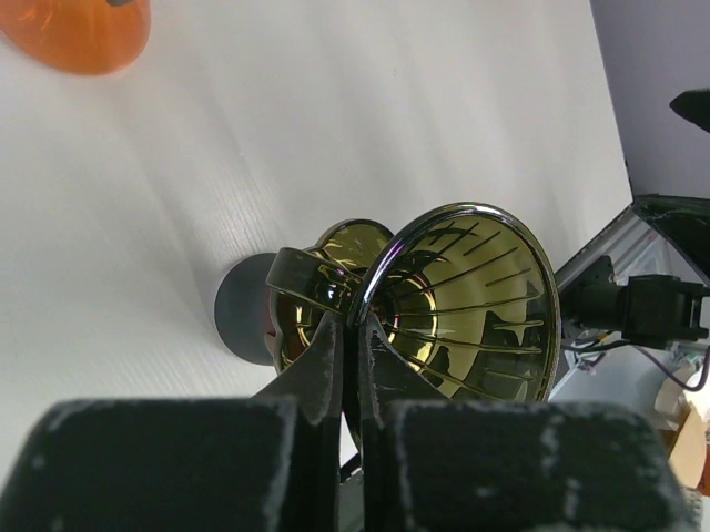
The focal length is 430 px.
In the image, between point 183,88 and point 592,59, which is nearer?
point 183,88

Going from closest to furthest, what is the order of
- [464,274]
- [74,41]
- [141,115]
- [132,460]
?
1. [132,460]
2. [464,274]
3. [74,41]
4. [141,115]

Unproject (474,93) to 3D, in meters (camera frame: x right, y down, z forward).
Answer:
(0.131, -0.200, 0.490)

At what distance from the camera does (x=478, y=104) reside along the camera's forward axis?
495 mm

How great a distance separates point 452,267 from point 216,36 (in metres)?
0.27

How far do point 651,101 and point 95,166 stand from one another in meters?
0.79

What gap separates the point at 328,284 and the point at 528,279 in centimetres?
9.3

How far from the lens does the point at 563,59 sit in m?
0.59

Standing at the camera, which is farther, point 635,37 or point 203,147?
point 635,37

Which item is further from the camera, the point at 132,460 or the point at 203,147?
the point at 203,147

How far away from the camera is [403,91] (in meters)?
0.43

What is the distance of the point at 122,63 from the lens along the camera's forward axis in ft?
0.95

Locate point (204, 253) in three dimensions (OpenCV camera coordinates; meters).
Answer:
(-0.116, -0.012, 0.327)

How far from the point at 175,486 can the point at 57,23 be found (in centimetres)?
29.9

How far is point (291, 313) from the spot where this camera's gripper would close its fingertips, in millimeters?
25

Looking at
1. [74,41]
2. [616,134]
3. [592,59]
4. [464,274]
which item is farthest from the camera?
[616,134]

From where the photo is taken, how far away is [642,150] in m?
0.73

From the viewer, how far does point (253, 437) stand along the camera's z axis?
0.03m

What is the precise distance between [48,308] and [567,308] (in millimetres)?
581

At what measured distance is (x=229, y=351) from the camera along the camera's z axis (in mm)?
339

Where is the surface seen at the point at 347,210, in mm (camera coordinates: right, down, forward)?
(-10, -54, 398)

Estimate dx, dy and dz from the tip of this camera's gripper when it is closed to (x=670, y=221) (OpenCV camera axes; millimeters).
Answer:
(168, -43, 79)

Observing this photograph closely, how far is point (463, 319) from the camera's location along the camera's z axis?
197mm

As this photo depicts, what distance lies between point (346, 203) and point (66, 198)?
0.21 m

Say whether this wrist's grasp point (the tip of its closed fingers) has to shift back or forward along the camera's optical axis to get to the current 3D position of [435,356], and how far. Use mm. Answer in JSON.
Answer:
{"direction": "forward", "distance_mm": 48}

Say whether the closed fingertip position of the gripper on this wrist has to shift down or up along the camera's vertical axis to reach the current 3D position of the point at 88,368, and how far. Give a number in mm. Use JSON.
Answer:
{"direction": "down", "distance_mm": 48}

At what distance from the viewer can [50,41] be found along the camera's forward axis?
251mm
